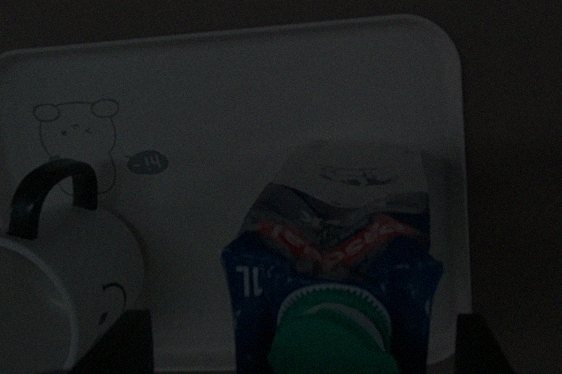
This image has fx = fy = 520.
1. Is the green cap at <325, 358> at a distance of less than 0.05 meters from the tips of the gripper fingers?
yes
